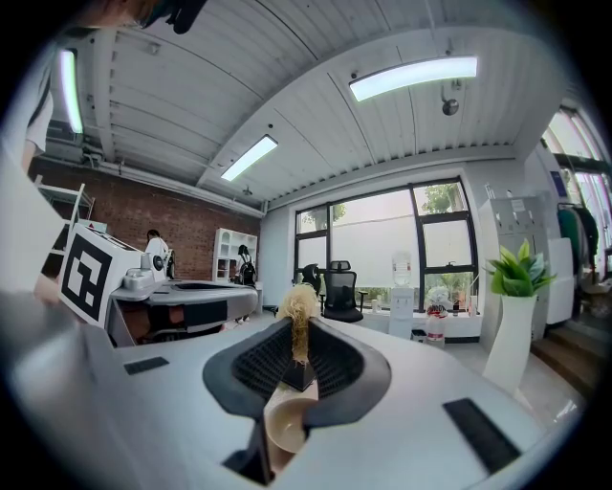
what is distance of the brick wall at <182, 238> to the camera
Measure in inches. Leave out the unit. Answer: 96.9
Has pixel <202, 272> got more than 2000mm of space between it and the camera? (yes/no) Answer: Yes
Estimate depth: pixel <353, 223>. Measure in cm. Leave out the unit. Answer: 280.8
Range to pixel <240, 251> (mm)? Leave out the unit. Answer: 3031
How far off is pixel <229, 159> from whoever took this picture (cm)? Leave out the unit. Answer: 211.5
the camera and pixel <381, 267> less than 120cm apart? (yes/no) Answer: No
